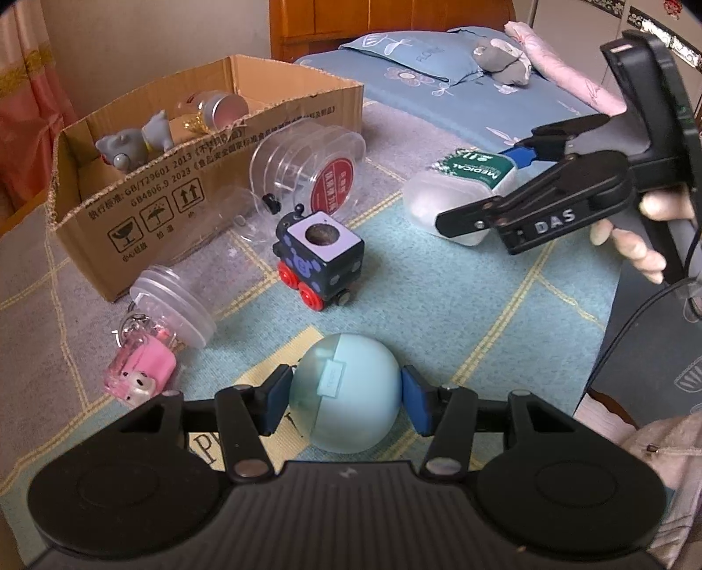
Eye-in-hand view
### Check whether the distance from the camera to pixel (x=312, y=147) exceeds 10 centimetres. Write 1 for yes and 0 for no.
1

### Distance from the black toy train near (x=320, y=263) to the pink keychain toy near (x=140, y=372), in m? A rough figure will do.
0.11

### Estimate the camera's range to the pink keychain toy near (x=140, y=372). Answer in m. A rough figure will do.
0.14

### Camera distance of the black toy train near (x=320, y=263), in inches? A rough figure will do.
6

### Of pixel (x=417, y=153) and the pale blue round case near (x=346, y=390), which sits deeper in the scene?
pixel (x=417, y=153)

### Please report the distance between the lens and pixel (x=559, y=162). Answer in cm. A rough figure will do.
15

